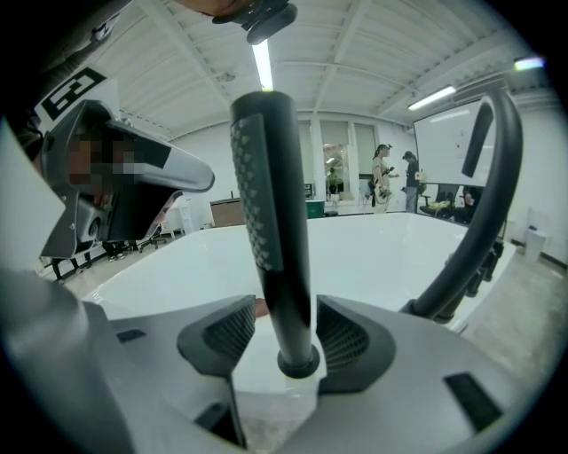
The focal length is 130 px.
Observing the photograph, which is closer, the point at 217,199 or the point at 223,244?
the point at 223,244

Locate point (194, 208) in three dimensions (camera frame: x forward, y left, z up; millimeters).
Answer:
(2854, 2188, 464)

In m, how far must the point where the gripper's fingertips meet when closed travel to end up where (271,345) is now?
0.58

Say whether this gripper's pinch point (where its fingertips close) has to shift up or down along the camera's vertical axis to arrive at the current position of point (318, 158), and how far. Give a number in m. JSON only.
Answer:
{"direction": "up", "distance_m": 1.697}

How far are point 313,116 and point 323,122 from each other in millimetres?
286

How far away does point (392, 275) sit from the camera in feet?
2.45

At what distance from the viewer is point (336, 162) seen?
302.1cm

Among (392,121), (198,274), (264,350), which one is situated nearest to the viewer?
(264,350)

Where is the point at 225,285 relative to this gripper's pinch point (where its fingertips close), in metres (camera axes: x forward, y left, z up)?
(0.645, 0.362, -0.307)

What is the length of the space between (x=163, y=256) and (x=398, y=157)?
4799 mm

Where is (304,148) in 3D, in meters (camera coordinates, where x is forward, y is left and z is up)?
(2.945, -0.469, 1.929)

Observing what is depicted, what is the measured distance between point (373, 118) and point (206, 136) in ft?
14.05

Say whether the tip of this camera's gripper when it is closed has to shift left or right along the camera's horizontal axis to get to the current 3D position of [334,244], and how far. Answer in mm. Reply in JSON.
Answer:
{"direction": "right", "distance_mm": 281}

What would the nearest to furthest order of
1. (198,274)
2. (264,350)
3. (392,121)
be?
(264,350), (198,274), (392,121)

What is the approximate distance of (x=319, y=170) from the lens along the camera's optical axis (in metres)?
2.97

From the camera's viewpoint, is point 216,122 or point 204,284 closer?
point 204,284

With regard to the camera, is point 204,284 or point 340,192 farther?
point 340,192

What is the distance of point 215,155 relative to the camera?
2.75 metres

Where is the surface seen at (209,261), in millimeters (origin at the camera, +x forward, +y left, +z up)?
(703, 438, -192)

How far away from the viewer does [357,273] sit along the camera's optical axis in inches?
29.71

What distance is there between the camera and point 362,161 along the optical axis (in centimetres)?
297.5

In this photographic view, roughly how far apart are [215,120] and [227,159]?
0.99 m

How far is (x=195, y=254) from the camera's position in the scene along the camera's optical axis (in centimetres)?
65.9

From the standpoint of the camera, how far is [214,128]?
255.2 cm

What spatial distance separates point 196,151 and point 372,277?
13.199ft

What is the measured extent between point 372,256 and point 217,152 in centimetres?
353.1

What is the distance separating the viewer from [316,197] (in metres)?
3.16
